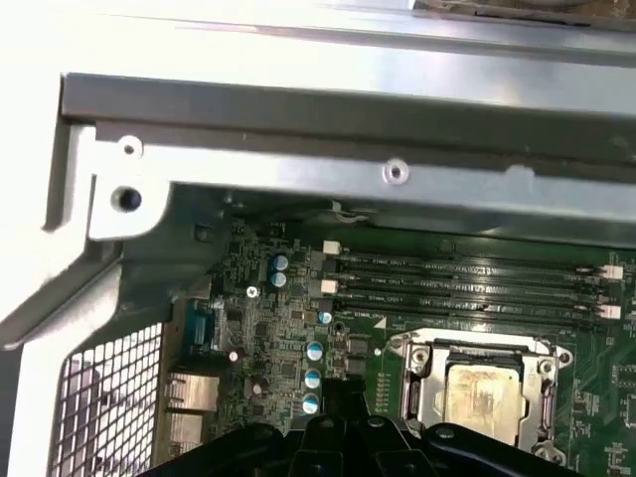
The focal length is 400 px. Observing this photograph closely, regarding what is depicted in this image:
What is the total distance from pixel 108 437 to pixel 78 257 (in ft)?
0.327

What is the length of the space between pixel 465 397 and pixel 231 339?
5.15 inches

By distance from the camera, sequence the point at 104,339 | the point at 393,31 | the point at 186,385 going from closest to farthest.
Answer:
the point at 104,339, the point at 186,385, the point at 393,31

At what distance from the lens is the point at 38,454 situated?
8.7 centimetres

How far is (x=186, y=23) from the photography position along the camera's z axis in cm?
25.0

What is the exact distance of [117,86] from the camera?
7.3cm

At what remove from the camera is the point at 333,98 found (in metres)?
0.073

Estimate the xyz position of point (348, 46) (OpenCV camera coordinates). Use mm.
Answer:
(21, -126, 250)

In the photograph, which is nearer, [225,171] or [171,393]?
[225,171]

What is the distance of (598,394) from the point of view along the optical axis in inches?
8.54

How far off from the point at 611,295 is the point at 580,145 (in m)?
0.173

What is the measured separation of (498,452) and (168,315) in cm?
14.9

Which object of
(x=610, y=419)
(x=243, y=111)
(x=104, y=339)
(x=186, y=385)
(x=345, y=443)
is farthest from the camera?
(x=610, y=419)

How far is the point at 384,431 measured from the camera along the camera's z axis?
4.23 inches

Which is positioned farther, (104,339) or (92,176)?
(104,339)

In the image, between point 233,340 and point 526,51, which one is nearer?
point 233,340

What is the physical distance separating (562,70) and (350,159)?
0.252m

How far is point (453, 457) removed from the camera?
101mm

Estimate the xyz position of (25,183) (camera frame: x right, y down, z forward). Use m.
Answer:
(-0.054, -0.011, 0.073)

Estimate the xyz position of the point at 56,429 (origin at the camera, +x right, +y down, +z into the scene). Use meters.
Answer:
(-0.059, 0.043, 0.089)

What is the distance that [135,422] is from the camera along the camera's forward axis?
163 mm

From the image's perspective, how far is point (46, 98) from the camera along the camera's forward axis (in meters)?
0.073

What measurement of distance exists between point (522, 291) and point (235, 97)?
202mm
